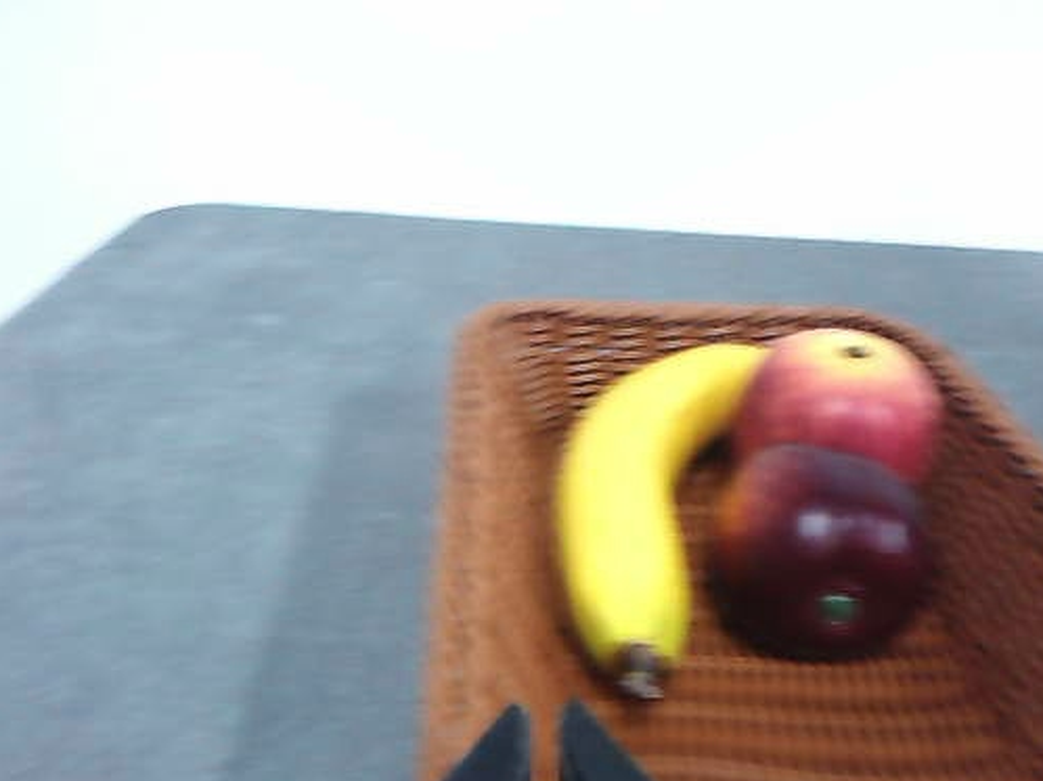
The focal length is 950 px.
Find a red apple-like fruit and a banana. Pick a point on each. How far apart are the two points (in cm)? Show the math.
Red apple-like fruit: at (838, 388), depth ≈ 31.6 cm
Banana: at (639, 434), depth ≈ 32.4 cm
Difference in the image plane ≈ 6.7 cm
Depth difference = 32.4 - 31.6 = 0.8 cm
Straight-line distance = sqrt(difference in the image plane^2 + depth difference^2) = sqrt(6.7^2 + 0.8^2) = 6.7 cm
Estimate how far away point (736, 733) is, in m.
0.268
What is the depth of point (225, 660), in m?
0.292
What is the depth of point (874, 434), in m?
0.311
